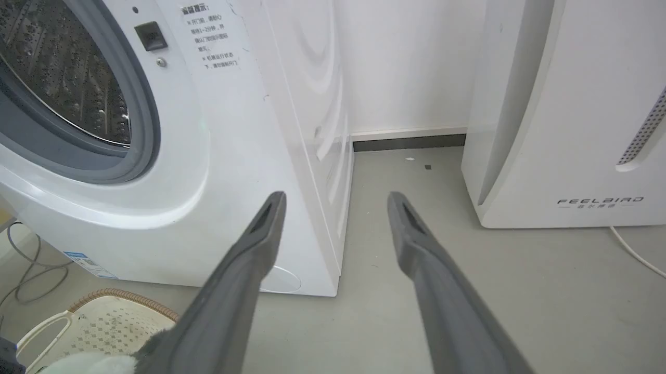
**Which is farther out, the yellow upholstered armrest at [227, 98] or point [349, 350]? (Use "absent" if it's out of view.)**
absent

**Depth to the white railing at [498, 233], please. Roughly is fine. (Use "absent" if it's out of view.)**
absent

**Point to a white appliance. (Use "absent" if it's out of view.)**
[573, 103]

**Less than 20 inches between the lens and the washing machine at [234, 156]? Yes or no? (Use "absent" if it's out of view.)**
Yes.

